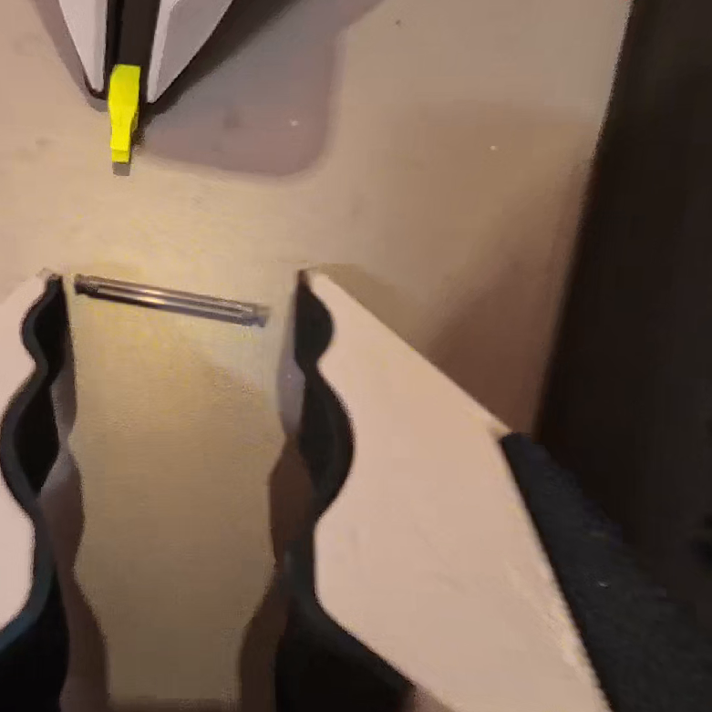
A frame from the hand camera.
Out of pixel <95, 218> and pixel <552, 15>, closest to the camera is pixel <95, 218>.
The z-distance from the camera to the thin metal rod seen at <170, 301> is 152 mm.
Pixel <637, 279> is at a depth of 164 mm.
As the crow flies, pixel <95, 218> to the thin metal rod seen at <170, 301> is 25 mm.
Relative to the camera, pixel <56, 216> sits at a depth of 149 mm.
From the viewpoint of this photo, pixel <273, 90> is 168 mm away.
